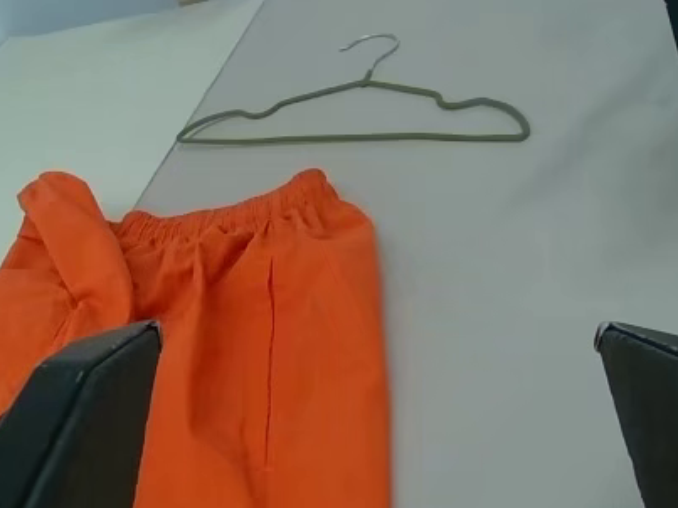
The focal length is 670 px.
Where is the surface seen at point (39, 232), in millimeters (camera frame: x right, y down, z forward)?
(-203, -14, 445)

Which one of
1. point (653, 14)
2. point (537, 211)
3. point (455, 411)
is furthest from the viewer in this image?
point (653, 14)

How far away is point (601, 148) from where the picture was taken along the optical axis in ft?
1.358

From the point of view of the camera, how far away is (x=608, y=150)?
41.0 centimetres

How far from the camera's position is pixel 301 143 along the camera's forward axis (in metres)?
0.516

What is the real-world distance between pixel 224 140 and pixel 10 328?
0.232 meters

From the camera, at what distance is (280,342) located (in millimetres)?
344

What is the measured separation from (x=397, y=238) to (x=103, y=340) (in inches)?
12.61

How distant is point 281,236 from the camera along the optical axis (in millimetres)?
410

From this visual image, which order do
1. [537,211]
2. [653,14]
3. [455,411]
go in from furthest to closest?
[653,14] > [537,211] > [455,411]

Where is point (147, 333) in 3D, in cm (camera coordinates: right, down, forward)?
(-2.8, 1.2, 9.6)

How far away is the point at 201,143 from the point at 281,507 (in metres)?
0.357

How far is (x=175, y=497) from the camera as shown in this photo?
28.9cm

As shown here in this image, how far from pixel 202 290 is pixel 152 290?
3.8 centimetres

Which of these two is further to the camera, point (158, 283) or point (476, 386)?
point (158, 283)

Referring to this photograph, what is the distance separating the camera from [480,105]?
488mm

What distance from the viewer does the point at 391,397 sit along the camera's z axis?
0.312m

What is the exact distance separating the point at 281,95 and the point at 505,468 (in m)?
0.404

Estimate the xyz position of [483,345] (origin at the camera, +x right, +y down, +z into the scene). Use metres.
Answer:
(0.069, 0.044, 0.318)

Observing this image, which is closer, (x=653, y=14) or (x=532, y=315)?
(x=532, y=315)

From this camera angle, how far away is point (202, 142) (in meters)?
0.555

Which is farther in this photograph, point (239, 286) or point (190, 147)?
point (190, 147)

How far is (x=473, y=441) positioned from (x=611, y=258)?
12.4 cm
